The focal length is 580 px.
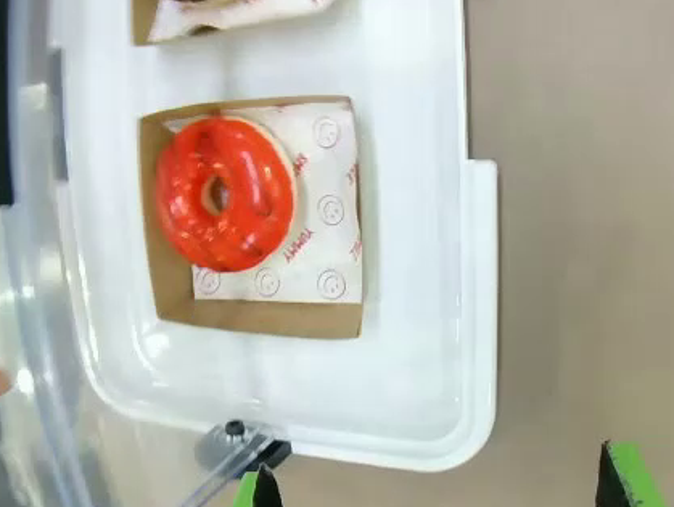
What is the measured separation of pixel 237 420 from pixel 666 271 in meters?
0.27

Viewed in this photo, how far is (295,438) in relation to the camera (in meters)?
0.35

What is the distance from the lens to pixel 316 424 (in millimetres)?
360

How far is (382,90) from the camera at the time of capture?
311mm

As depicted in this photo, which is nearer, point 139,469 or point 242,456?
point 242,456

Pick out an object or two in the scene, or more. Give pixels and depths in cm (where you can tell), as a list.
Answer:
- red-glazed donut (224,195): 33.0 cm
- white tray (428,311): 32.5 cm
- clear lid (42,440)

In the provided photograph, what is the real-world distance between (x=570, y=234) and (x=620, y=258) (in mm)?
31

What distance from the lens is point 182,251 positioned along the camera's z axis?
13.39 inches

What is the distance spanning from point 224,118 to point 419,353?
0.572 ft

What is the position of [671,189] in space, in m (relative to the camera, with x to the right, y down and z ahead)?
(0.174, -0.037, 0.270)

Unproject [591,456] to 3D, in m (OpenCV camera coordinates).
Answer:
(0.152, 0.121, 0.312)

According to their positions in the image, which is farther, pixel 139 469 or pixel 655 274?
pixel 139 469

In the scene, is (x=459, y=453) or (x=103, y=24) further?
(x=103, y=24)

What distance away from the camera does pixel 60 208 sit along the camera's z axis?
0.40m

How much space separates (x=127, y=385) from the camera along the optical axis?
1.377 feet

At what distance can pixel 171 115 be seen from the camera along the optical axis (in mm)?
340

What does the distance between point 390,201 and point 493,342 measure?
0.10 meters

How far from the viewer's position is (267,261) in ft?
1.18
